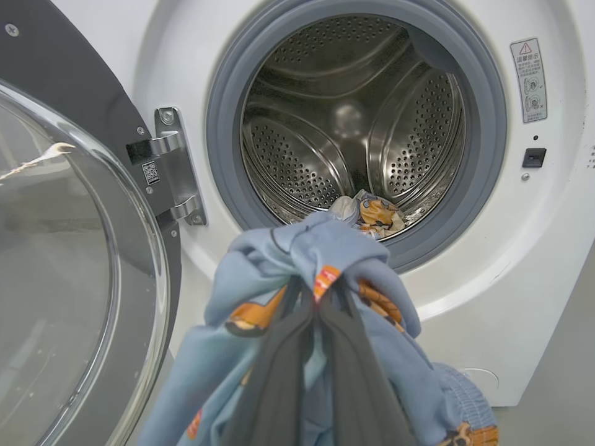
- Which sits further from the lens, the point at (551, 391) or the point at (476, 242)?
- The point at (551, 391), by depth.
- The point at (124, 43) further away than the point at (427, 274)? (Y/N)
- N
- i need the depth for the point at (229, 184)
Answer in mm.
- 367 millimetres.
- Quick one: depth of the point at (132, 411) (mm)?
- It's roughly 235 millimetres from the lens.
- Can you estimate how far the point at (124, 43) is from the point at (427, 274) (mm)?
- Straight line: 423 millimetres.
